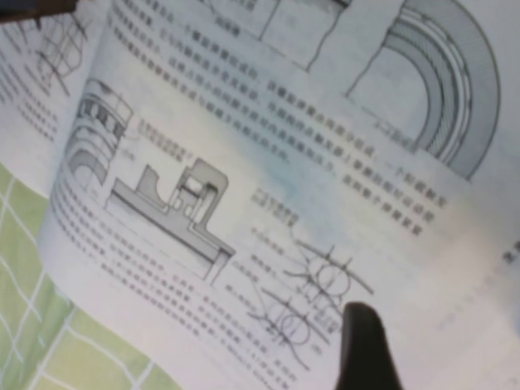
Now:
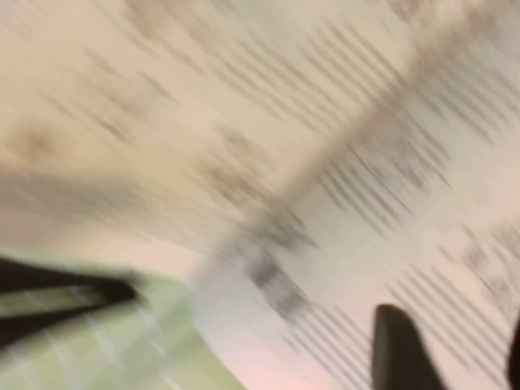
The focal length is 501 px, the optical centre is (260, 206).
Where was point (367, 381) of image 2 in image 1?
on the gripper
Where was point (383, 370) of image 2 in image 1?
on the gripper
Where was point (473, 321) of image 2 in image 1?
[308, 149]
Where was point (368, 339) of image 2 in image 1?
on the gripper
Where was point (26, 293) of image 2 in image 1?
out of view
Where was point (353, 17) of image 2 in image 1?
out of view
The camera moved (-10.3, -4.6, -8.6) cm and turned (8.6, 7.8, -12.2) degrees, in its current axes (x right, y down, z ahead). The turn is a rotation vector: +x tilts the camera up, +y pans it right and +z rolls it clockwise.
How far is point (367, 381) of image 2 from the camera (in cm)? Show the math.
In image 1: it moves with the camera, so can't triangulate
Depth ≈ 8.5 cm
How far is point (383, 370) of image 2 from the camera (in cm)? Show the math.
In image 1: it moves with the camera, so can't triangulate
Depth ≈ 9.2 cm
